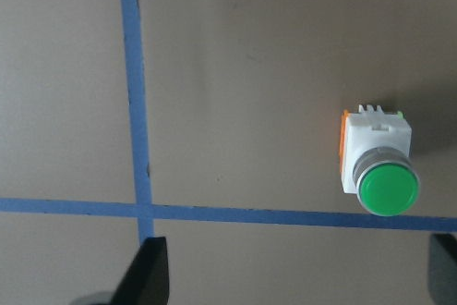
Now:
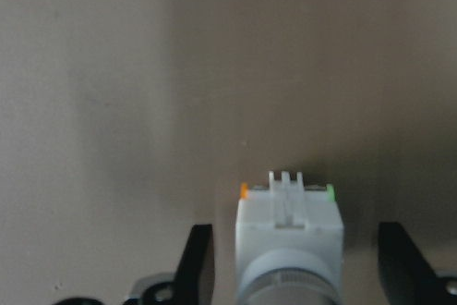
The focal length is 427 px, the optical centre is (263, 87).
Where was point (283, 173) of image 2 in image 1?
[368, 105]
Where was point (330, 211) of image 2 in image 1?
[403, 121]
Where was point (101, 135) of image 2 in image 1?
[255, 80]
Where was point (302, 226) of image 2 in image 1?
[387, 129]
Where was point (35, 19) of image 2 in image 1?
[221, 8]
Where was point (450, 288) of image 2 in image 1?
on the gripper
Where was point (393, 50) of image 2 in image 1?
[442, 27]
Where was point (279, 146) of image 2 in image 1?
[366, 87]
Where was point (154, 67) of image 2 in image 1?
[292, 37]
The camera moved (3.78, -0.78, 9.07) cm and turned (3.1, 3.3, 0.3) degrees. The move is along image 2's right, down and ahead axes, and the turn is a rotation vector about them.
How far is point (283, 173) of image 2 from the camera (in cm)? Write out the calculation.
In image 1: (368, 105)
Lens distortion: small
Corrected for the turn = (368, 105) rotated by (-3.1, -3.3, -0.3) degrees = (343, 127)
Shift in x = 343 − 283 = 60 px
Pixels from centre = 343 − 263 = 80 px
Depth = (focal length × move right − pixels from centre × move ahead) ÷ shift = (427 × 3.78 − 80 × 9.07) ÷ 60 = (1614.06 − 725.6) ÷ 60 = 888.46 ÷ 60 = 14.8 cm
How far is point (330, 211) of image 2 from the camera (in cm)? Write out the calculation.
In image 1: (403, 121)
Lens distortion: small
Corrected for the turn = (403, 121) rotated by (-3.1, -3.3, -0.3) degrees = (377, 143)
Shift in y = 143 − 211 = -68 px
Pixels from centre = 143 − 87 = 56 px
Depth = (focal length × move down − pixels from centre × move ahead) ÷ shift = (427 × (-0.78) − 56 × 9.07) ÷ (-68) = (-333.06 − 507.92) ÷ (-68) = -840.98 ÷ (-68) = 12.4 cm
